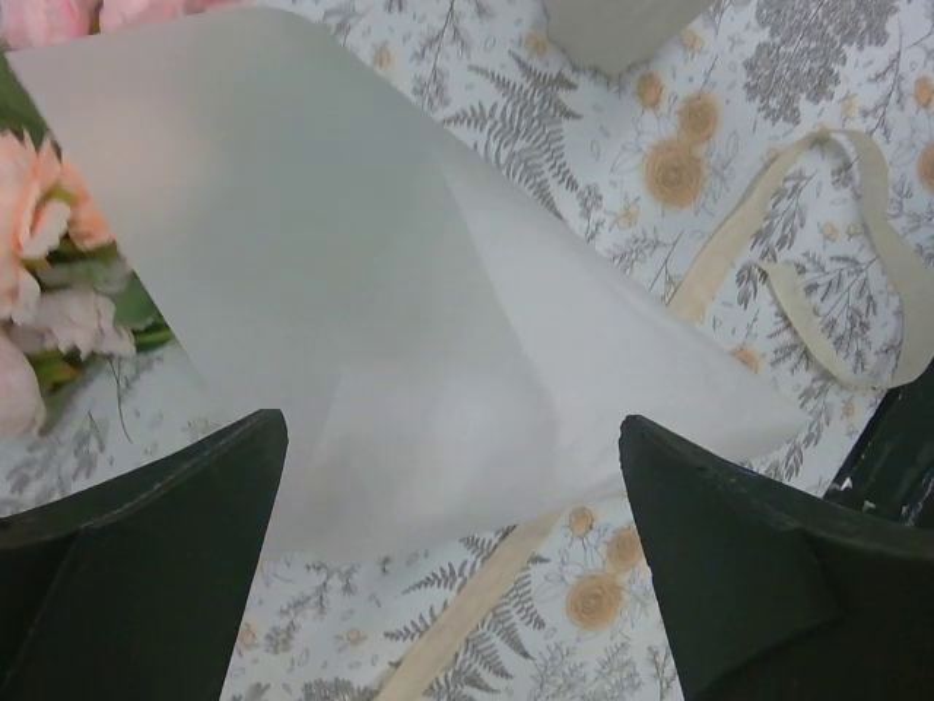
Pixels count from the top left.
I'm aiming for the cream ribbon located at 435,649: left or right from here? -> left
